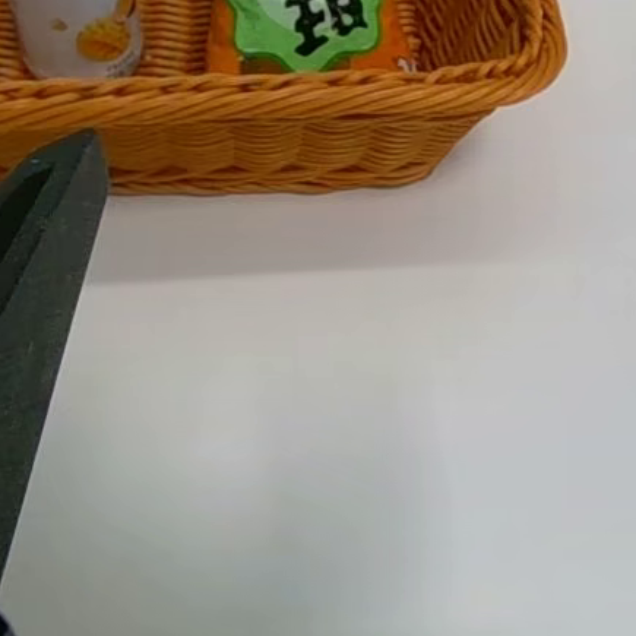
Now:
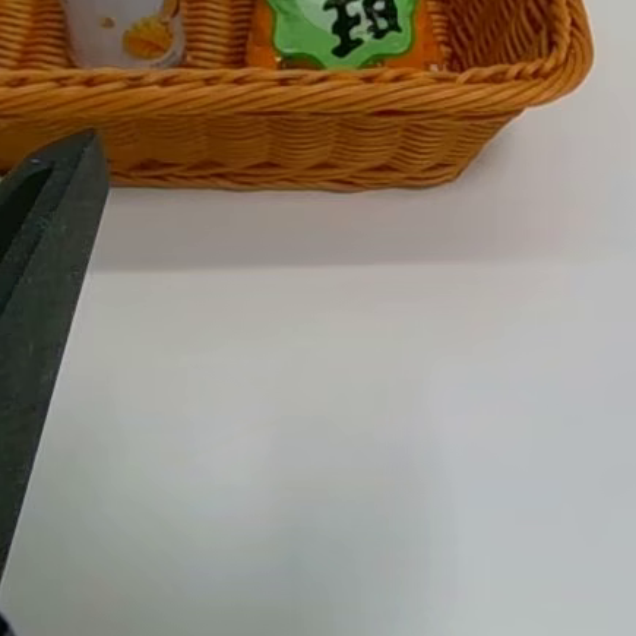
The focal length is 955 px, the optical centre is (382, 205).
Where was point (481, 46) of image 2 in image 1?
[451, 36]
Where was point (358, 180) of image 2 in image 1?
[327, 181]
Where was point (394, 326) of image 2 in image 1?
[368, 334]
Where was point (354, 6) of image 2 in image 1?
[317, 2]
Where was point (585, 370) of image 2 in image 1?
[565, 373]
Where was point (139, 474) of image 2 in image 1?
[107, 500]
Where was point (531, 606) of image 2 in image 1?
[516, 623]
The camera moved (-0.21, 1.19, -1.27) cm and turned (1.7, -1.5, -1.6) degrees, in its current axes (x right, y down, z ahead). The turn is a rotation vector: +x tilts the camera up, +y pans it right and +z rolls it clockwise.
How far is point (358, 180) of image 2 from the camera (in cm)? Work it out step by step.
In image 1: (327, 181)
Lens distortion: small
Without the rotation = (327, 181) rotated by (-1.7, 1.5, 1.6) degrees = (352, 208)
Parallax in y = 208 - 180 = 28 px
Pixels from centre = 208 - 205 = 3 px
Depth = (focal length · move down - pixels from centre · move ahead) / parallax = (955 · 1.19 - 3 · (-1.27)) / 28 = (1136.45 - (-3.81)) / 28 = 1140.26 / 28 = 40.7 cm
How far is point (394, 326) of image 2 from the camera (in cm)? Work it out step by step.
In image 1: (368, 334)
Lens distortion: small
Without the rotation = (368, 334) rotated by (-1.7, 1.5, 1.6) degrees = (389, 363)
Parallax in y = 363 - 326 = 37 px
Pixels from centre = 363 - 205 = 158 px
Depth = (focal length · move down - pixels from centre · move ahead) / parallax = (955 · 1.19 - 158 · (-1.27)) / 37 = (1136.45 - (-200.66)) / 37 = 1337.11 / 37 = 36.1 cm
